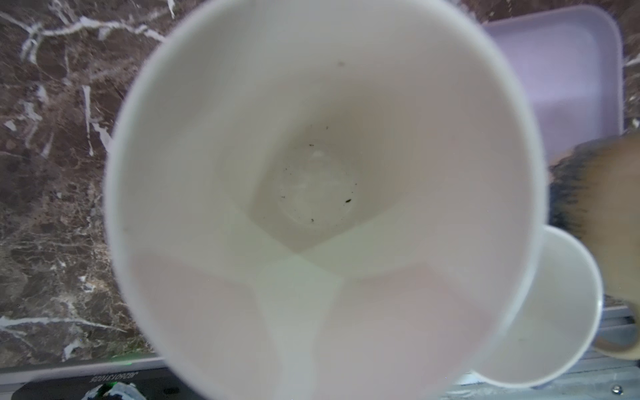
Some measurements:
Compute the depth difference, the spot at pixel (142,344) minus the spot at pixel (488,20).
Options: 3.0 centimetres | 4.4 centimetres
3.0 centimetres
Compute the depth difference, the spot at pixel (73,304) minus the spot at pixel (303,359).
Options: 15.5 centimetres | 8.1 centimetres | 4.2 centimetres
15.5 centimetres
Compute the depth difference, the spot at pixel (72,78) minus the spot at pixel (563,203).
Options: 0.6 centimetres | 2.4 centimetres | 4.9 centimetres | 1.2 centimetres
4.9 centimetres
Say the depth of the spot at pixel (79,207).
Options: 9.5 centimetres | 20.5 centimetres
20.5 centimetres
Compute the norm of the vector from the spot at pixel (72,78) to the spot at pixel (488,20).
Options: 22.2 centimetres | 35.9 centimetres | 8.5 centimetres | 13.7 centimetres
35.9 centimetres
